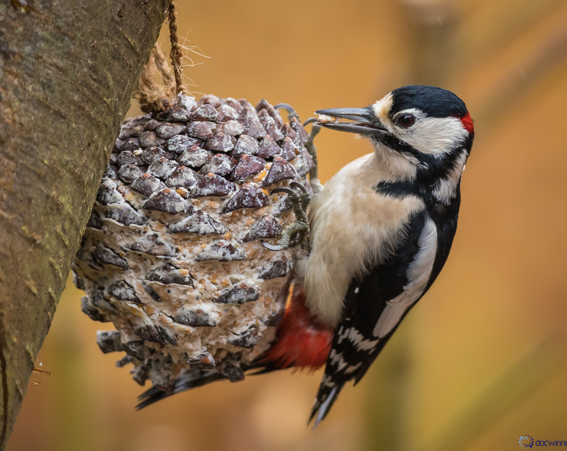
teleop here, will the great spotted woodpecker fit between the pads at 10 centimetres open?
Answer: Yes.
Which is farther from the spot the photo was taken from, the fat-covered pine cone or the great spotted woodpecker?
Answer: The great spotted woodpecker.
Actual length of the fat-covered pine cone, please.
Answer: Around 11 centimetres.
